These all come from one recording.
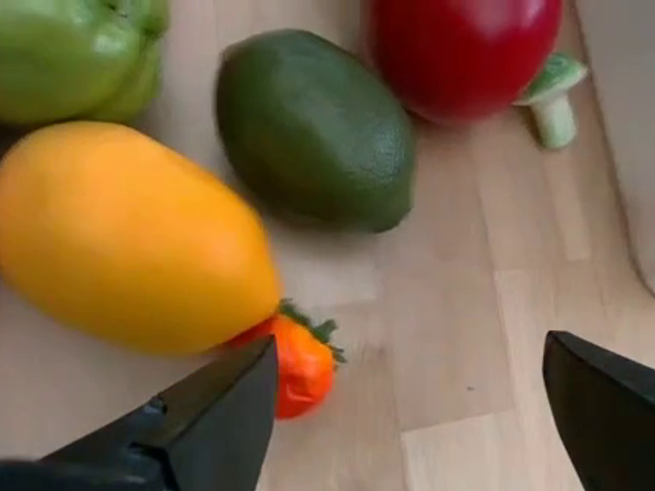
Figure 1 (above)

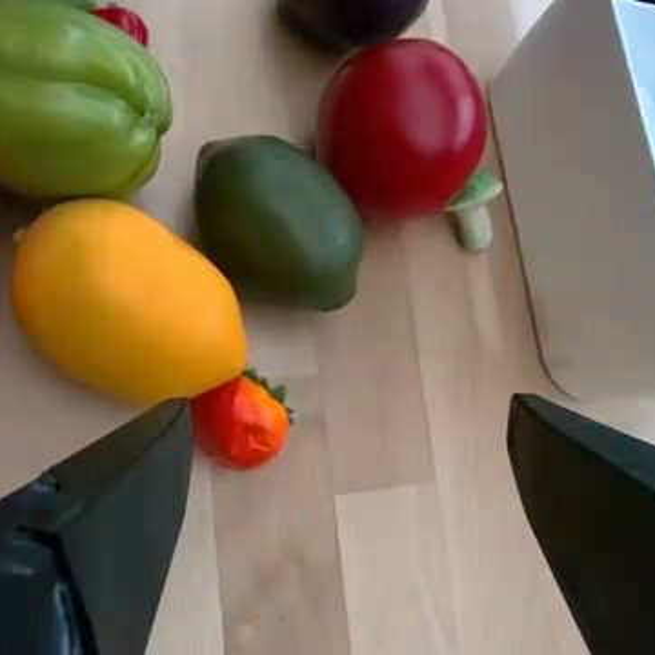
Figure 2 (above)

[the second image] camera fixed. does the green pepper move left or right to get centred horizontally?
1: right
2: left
1

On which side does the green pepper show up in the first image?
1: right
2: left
2

